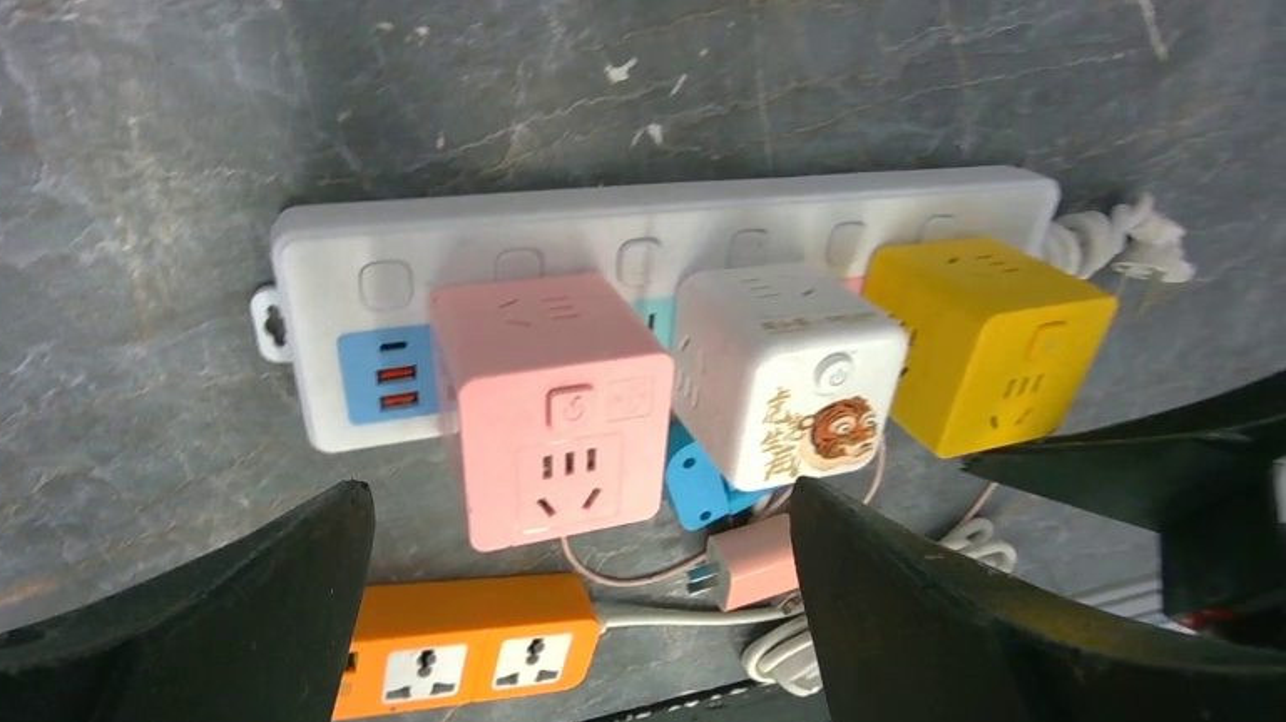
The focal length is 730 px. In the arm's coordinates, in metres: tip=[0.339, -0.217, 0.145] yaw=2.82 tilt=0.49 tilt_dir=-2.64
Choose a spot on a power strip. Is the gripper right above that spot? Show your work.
Power strip: pixel (362, 256)
Spot straight below the gripper: (521, 392)
Gap right in the image ≈ -0.030 m
Gap up in the image ≈ 0.022 m
Image right, in the arm's axes = (cos(yaw), sin(yaw)) = (cos(2.82), sin(2.82)) = (-0.949, 0.316)
Image up, in the arm's axes = (-sin(yaw), cos(yaw)) = (-0.316, -0.949)
Move = gap right × image right + gap up × image up = -0.030 × (-0.949, 0.316) + 0.022 × (-0.316, -0.949) = (0.022, -0.030) m
New position = tip + move = (0.339, -0.217) + (0.022, -0.030) = (0.361, -0.247) m
Length of the move = √(0.022² + (-0.030)²) = 0.037 m
Lined up (within 0.02 m)? 0.037 ≥ 0.02, so no
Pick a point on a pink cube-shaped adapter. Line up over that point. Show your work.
Pink cube-shaped adapter: pixel (554, 370)
Spot straight below the gripper: (521, 392)
Gap right in the image ≈ 0.010 m
Gap up in the image ≈ 0.005 m
Image right, in the arm's axes = (cos(yaw), sin(yaw)) = (cos(2.82), sin(2.82)) = (-0.949, 0.316)
Image up, in the arm's axes = (-sin(yaw), cos(yaw)) = (-0.316, -0.949)
Move = gap right × image right + gap up × image up = 0.010 × (-0.949, 0.316) + 0.005 × (-0.316, -0.949) = (-0.011, -0.002) m
New position = tip + move = (0.339, -0.217) + (-0.011, -0.002) = (0.328, -0.219) m
Length of the move = √((-0.011)² + (-0.002)²) = 0.011 m
Lined up before moving (within 0.02 m)? 0.011 < 0.02, so yes
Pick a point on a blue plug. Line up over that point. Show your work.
Blue plug: pixel (703, 495)
Spot straight below the gripper: (521, 392)
Gap right in the image ≈ 0.102 m
Gap up in the image ≈ -0.116 m
Image right, in the arm's axes = (cos(yaw), sin(yaw)) = (cos(2.82), sin(2.82)) = (-0.949, 0.316)
Image up, in the arm's axes = (-sin(yaw), cos(yaw)) = (-0.316, -0.949)
Move = gap right × image right + gap up × image up = 0.102 × (-0.949, 0.316) + (-0.116) × (-0.316, -0.949) = (-0.060, 0.142) m
New position = tip + move = (0.339, -0.217) + (-0.060, 0.142) = (0.279, -0.075) m
Length of the move = √((-0.060)² + 0.142²) = 0.154 m
Lined up before moving (within 0.02 m)? 0.154 ≥ 0.02, so no
